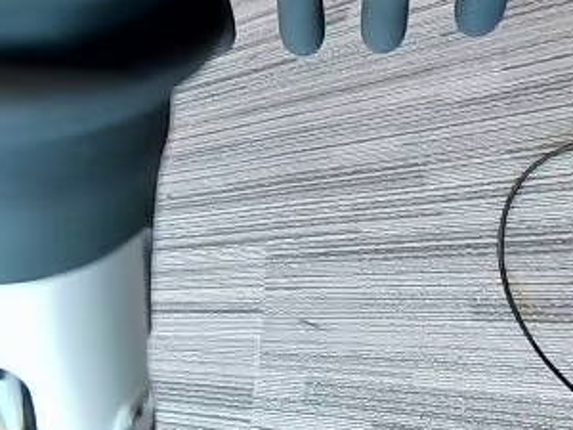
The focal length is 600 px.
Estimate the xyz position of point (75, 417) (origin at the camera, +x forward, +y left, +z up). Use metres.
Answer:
(0.098, 0.033, -0.032)

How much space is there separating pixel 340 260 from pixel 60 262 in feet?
2.511

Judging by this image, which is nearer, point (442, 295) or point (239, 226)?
point (442, 295)

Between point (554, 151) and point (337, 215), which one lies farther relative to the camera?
point (337, 215)

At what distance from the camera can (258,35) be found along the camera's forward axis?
99.9 cm

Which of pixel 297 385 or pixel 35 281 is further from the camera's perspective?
pixel 297 385

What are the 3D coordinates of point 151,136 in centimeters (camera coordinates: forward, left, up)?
(7.1, 1.6, 0.9)

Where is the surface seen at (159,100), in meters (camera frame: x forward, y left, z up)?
(0.067, 0.014, 0.013)

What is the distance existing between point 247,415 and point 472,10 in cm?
78.8

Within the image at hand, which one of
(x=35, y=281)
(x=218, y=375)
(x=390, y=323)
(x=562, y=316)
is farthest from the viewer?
(x=218, y=375)

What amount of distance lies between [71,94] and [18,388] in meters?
0.053

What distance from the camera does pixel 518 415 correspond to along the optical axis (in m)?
0.686

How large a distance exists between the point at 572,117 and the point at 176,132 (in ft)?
2.084

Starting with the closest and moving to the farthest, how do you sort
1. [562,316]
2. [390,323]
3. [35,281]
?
[35,281], [562,316], [390,323]

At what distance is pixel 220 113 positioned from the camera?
3.314 feet

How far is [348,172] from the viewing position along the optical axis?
851mm

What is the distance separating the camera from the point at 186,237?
99.4 cm

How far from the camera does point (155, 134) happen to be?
0.072 metres

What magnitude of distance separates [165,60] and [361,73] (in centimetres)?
83.9

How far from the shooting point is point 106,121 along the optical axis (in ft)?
0.205

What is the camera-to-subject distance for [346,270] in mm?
824

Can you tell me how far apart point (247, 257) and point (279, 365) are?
0.165 metres

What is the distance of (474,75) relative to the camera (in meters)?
0.773
